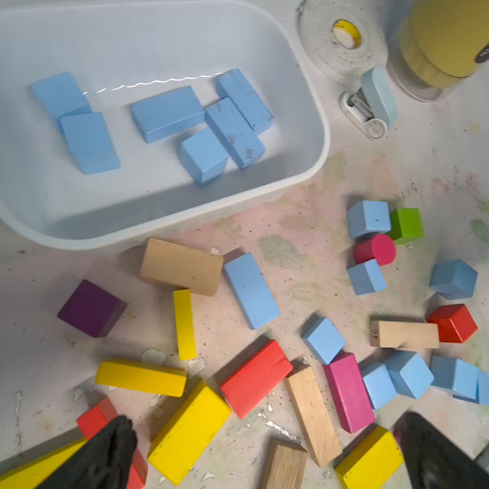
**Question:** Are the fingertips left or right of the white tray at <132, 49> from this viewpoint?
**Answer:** Right.

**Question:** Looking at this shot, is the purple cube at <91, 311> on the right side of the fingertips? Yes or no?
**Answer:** No.

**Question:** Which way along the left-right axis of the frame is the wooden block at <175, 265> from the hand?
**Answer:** Left.

